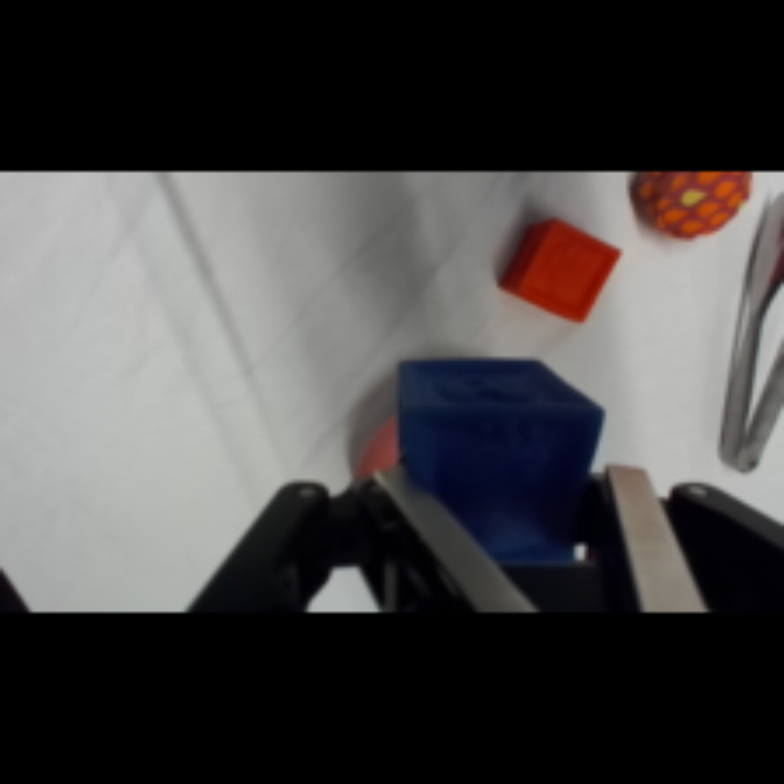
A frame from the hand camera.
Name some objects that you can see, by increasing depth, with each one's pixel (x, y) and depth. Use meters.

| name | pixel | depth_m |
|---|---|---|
| orange textured ball | [680, 204] | 0.296 |
| red cube | [558, 267] | 0.300 |
| metal tongs | [743, 446] | 0.383 |

